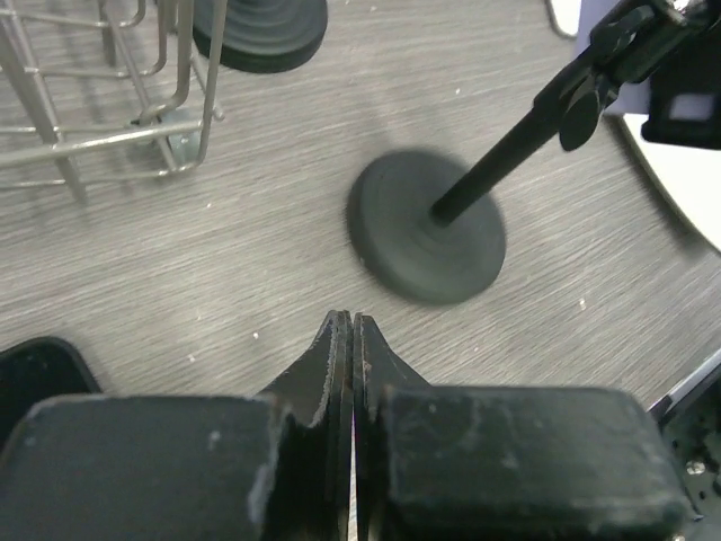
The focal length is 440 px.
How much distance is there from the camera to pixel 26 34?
23.1 centimetres

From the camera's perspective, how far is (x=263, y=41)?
27.4cm

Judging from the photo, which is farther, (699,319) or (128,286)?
(699,319)

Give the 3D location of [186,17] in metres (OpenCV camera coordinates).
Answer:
(-0.063, -0.092, 0.157)

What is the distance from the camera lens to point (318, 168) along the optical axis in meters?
0.282

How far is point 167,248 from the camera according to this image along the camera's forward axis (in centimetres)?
23.4

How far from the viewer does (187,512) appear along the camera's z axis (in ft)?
0.095

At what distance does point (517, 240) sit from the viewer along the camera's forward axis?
1.087 feet

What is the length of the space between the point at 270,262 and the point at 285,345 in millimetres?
48

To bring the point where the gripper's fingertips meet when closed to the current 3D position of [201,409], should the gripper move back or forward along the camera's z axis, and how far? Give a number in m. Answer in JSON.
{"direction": "back", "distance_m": 0.116}

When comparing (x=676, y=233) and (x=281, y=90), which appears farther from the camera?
(x=676, y=233)

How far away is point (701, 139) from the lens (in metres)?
0.175

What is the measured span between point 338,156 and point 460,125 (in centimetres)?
11.0

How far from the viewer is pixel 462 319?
29.4 cm

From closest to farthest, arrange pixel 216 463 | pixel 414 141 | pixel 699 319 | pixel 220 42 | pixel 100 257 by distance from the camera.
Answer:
pixel 216 463 < pixel 220 42 < pixel 100 257 < pixel 414 141 < pixel 699 319

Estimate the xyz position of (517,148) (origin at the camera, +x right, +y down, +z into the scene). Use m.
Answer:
(0.072, -0.057, 0.202)

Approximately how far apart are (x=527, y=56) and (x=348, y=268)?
0.915 ft

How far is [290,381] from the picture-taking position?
0.090 metres

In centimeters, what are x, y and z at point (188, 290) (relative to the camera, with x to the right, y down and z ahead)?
(-9.1, 0.9, 23.2)

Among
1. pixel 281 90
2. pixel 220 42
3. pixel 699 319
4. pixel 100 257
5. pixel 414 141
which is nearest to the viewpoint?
pixel 220 42

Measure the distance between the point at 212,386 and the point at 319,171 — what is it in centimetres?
14.3

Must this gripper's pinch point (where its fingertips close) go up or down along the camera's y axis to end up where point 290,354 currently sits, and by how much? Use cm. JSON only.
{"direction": "down", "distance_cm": 2.7}

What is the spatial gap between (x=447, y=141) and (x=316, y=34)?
0.119 metres

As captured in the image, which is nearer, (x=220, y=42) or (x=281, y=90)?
(x=220, y=42)

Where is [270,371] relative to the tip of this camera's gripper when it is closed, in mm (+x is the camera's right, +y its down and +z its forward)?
(-45, 35, 88)

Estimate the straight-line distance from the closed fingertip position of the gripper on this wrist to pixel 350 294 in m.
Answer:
0.118

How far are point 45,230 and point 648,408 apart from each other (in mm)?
417
